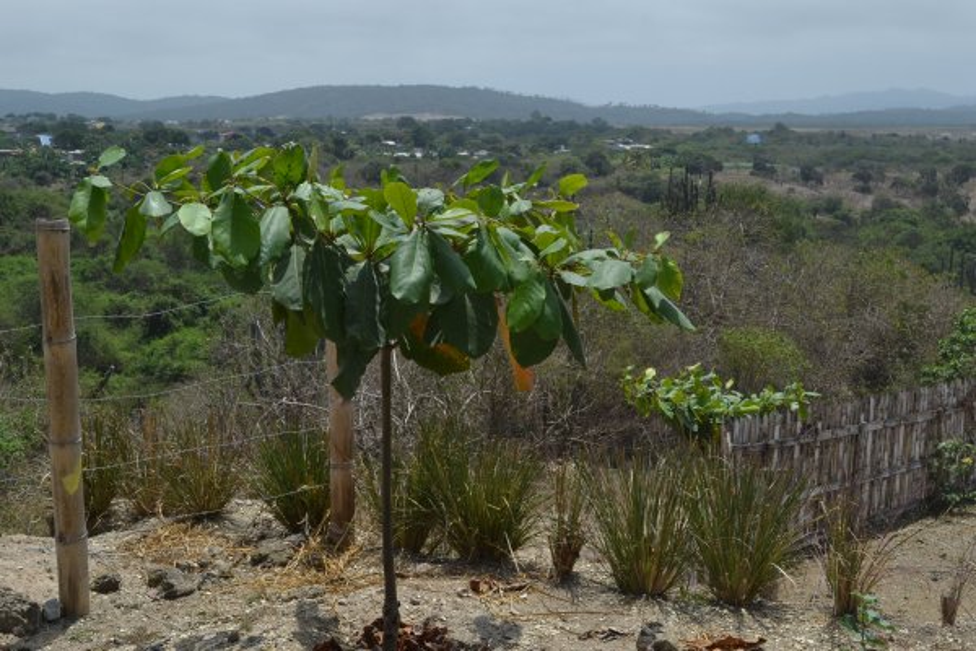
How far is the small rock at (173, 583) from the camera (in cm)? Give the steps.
Opposite edges: (146, 583), (200, 583)
Real size ≈ 23.0 cm
Apparent size = 200 − 146 = 54 px
Focal length ≈ 1180 px
Distance from the camera = focal length × real size / apparent size = 1180 × 23.0 / 54 = 502.6 cm
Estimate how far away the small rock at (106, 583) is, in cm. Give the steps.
Opposite edges: (91, 583), (121, 583)
Real size ≈ 12.9 cm
Apparent size = 121 − 91 = 30 px
Distance from the camera = focal length × real size / apparent size = 1180 × 12.9 / 30 = 507.4 cm
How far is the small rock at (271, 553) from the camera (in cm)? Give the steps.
Opposite edges: (250, 554), (294, 554)
Real size ≈ 20.0 cm
Apparent size = 294 − 250 = 44 px
Distance from the camera = focal length × real size / apparent size = 1180 × 20.0 / 44 = 536.4 cm
